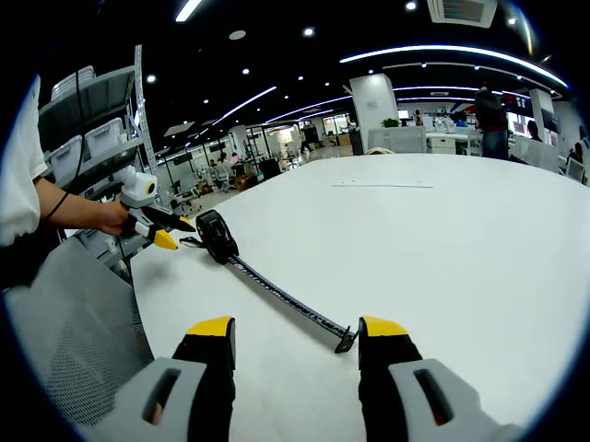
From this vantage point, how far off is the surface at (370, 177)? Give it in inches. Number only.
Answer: 22.8
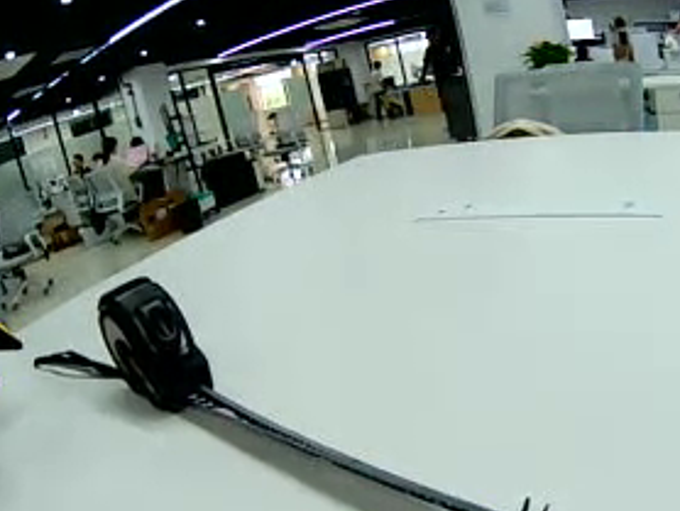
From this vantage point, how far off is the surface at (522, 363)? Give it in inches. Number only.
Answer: 11.5
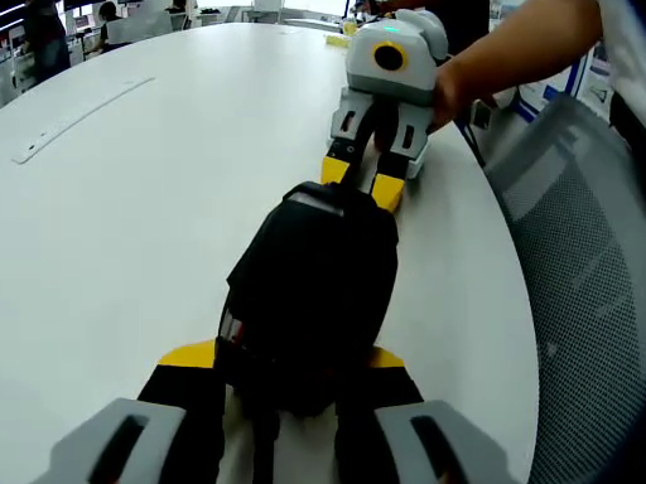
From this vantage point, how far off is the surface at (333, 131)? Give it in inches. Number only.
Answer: 7.9
